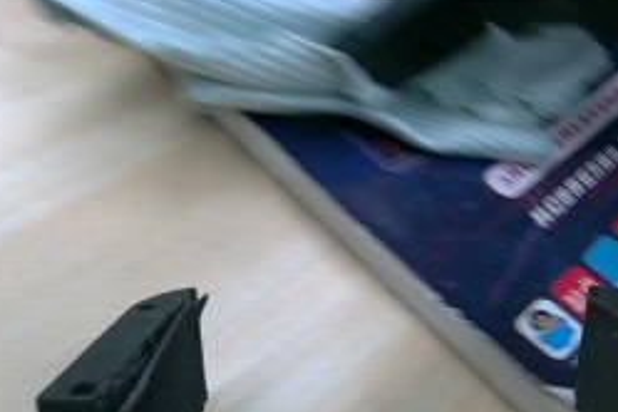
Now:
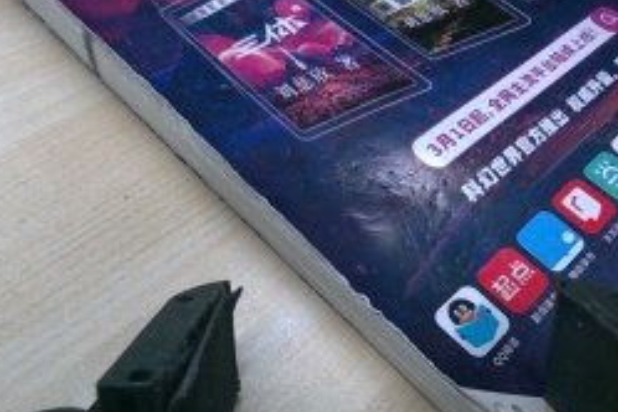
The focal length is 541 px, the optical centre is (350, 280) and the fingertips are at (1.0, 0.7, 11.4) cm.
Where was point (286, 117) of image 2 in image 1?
[376, 152]
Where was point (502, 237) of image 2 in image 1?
[569, 256]
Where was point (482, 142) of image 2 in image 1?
[547, 175]
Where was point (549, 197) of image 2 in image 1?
[609, 223]
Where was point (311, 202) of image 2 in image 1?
[401, 226]
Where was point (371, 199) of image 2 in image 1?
[453, 223]
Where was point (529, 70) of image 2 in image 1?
[584, 111]
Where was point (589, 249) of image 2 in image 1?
out of view
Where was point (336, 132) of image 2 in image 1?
[419, 165]
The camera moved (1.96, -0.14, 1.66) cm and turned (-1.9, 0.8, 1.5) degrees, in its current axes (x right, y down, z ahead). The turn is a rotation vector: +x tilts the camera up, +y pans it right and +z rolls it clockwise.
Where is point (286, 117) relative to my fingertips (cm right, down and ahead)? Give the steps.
Match in image 1: (376, 152)
Lens distortion: small
Corrected for the turn = (376, 152) rotated by (1.9, -0.8, -1.5) degrees = (365, 132)
Shift in x = 365 − 286 = 79 px
Pixels from centre = 365 − 350 = 15 px
Depth = (focal length × move right − pixels from centre × move ahead) / shift = (541 × 1.96 − 15 × 1.66) / 79 = (1060.36 − 24.9) / 79 = 1035.46 / 79 = 13.1 cm
Right of the camera = (x − centre x) × depth / focal length = (286 − 350) × 13.1 / 541 = -1.5 cm
Down from the camera = (y − centre y) × depth / focal length = (117 − 280) × 13.1 / 541 = -3.9 cm
From the fingertips = (right, down, depth) − fingertips = (-1.5, -3.9, 13.1) − (1.0, 0.7, 11.4) = (-2.5, -4.6, 1.7) cm
Would closing now pinch that exact spot? no
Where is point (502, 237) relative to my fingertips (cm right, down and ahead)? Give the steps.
Match in image 1: (569, 256)
Lens distortion: small
Corrected for the turn = (569, 256) rotated by (1.9, -0.8, -1.5) degrees = (560, 233)
Shift in x = 560 − 502 = 58 px
Pixels from centre = 560 − 350 = 210 px
Depth = (focal length × move right − pixels from centre × move ahead) / shift = (541 × 1.96 − 210 × 1.66) / 58 = (1060.36 − 348.6) / 58 = 711.76 / 58 = 12.3 cm
Right of the camera = (x − centre x) × depth / focal length = (502 − 350) × 12.3 / 541 = 3.5 cm
Down from the camera = (y − centre y) × depth / focal length = (237 − 280) × 12.3 / 541 = -1.0 cm
From the fingertips = (right, down, depth) − fingertips = (3.5, -1.0, 12.3) − (1.0, 0.7, 11.4) = (2.5, -1.7, 0.9) cm
Would closing now pinch that exact spot? maybe
